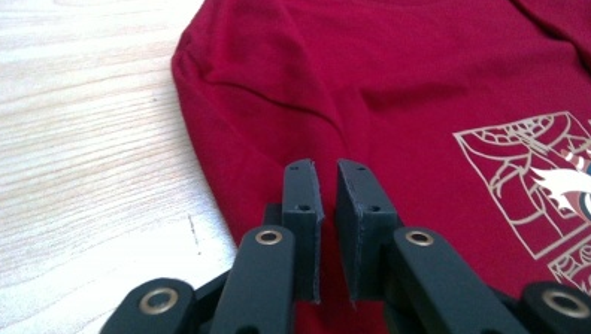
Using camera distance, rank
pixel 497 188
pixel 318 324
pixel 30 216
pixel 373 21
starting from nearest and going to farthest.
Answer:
pixel 318 324
pixel 30 216
pixel 497 188
pixel 373 21

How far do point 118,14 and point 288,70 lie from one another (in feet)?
0.373

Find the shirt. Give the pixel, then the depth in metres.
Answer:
(399,84), 0.189 metres

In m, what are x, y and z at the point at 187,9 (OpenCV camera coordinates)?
(-0.069, -0.100, 0.205)

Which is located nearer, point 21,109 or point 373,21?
point 21,109

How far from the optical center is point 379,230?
0.260ft

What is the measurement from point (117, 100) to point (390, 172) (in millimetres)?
145

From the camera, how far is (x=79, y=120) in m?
0.160

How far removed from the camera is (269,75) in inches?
6.95

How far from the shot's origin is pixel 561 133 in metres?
0.191

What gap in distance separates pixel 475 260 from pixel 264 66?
140mm

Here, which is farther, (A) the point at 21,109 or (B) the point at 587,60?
(B) the point at 587,60

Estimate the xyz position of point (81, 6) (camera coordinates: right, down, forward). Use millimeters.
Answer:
(-130, -97, 196)

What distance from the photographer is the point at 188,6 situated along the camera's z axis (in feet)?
0.678

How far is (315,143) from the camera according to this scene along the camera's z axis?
0.154m

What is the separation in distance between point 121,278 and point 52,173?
0.197 ft

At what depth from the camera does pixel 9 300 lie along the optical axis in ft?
0.395

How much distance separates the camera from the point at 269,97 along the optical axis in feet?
0.557
